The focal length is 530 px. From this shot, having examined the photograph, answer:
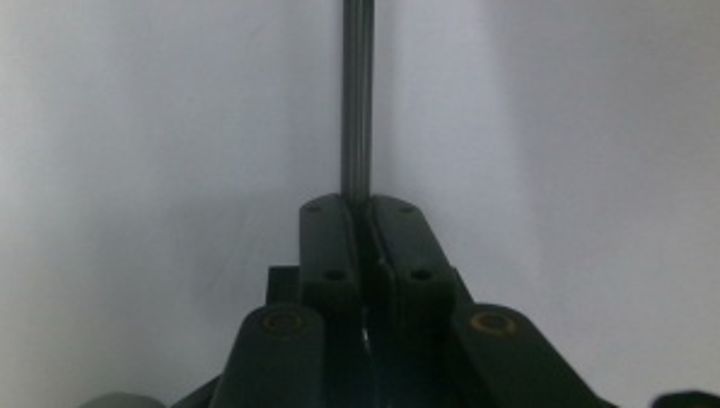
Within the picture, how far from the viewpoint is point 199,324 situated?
0.114 metres

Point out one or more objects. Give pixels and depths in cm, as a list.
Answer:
- pen (353, 63): 10.6 cm

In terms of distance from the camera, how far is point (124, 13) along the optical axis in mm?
103

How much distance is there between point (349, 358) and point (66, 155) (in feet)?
0.247

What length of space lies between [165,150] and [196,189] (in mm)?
10

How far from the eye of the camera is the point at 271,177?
0.360 feet

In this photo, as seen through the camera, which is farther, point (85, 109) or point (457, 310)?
point (85, 109)

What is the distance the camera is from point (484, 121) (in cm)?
11.1

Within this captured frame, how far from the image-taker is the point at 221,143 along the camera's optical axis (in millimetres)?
108

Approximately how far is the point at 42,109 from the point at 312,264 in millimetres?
73

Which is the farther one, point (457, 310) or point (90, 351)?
point (90, 351)

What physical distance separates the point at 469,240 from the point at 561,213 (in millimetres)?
20

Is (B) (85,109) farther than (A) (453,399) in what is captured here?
Yes

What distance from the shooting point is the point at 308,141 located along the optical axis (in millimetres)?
109

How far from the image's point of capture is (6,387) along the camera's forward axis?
0.113 meters

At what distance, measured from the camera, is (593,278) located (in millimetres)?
118

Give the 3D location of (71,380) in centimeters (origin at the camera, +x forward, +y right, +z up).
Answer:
(11.4, -6.6, -4.0)

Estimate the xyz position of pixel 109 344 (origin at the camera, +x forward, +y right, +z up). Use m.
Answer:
(0.113, -0.056, -0.032)
